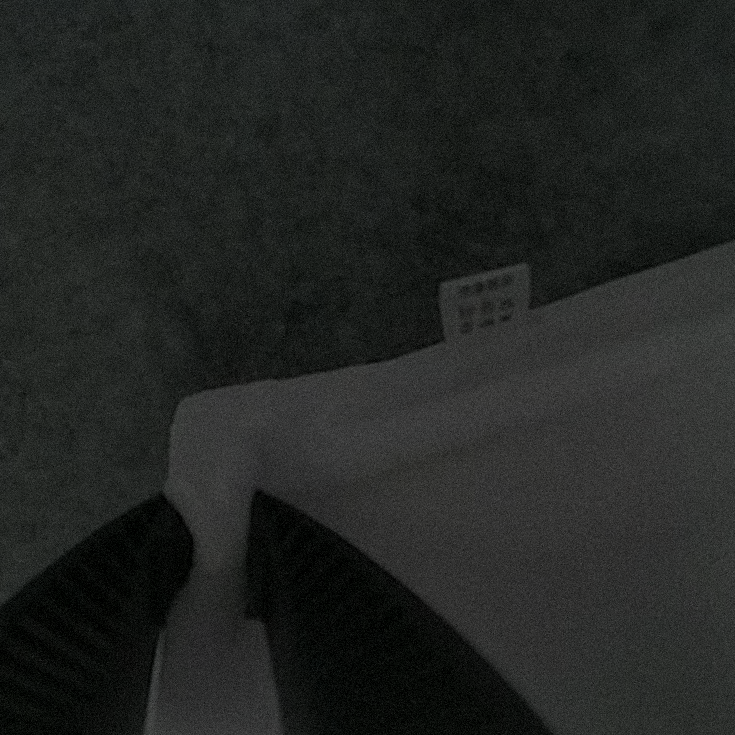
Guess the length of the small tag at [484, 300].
Around 1.5 centimeters

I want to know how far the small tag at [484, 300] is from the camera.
Around 14.6 centimeters

